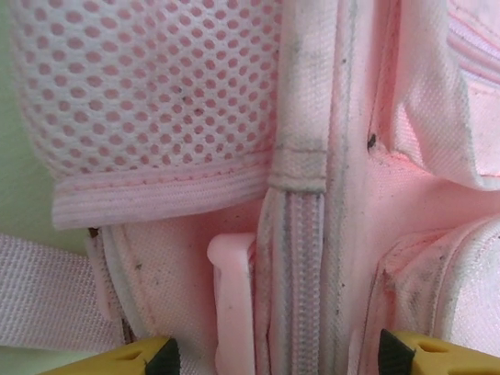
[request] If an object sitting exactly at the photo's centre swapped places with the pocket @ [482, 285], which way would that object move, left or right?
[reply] Right.
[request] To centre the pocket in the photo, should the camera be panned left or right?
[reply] Right.
